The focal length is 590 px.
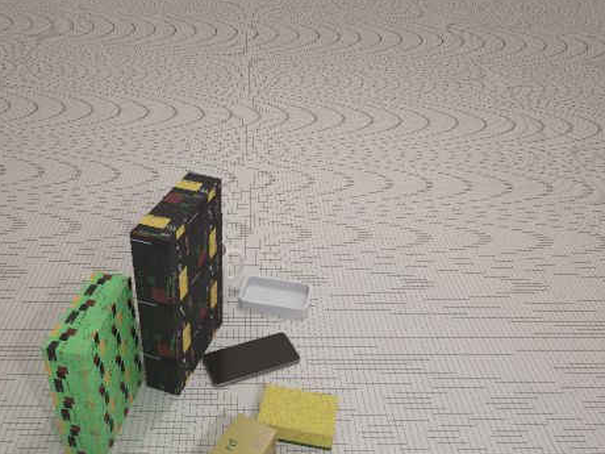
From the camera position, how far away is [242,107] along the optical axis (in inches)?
76.45

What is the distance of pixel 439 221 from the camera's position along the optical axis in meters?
1.426

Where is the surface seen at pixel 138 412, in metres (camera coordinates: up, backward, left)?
(-0.287, -0.905, 0.253)

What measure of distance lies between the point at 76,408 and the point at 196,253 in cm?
26.8

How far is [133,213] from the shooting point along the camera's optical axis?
1.368 m

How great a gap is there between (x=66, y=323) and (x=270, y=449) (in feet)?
1.044

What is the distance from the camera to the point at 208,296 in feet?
3.203

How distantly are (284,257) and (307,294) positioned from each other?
0.130 m

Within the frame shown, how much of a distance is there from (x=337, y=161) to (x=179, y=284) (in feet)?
2.958

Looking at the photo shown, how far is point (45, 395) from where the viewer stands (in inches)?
36.18

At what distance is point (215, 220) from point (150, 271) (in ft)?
0.522

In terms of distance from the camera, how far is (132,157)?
5.255 ft

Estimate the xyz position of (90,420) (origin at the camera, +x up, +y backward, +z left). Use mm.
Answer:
(-258, -779, 283)

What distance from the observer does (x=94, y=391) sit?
0.758 m

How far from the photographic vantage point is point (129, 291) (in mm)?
843

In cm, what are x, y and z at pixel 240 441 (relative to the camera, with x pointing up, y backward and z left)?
(-28.5, -78.6, 8.3)

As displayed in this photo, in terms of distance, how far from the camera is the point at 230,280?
3.770ft
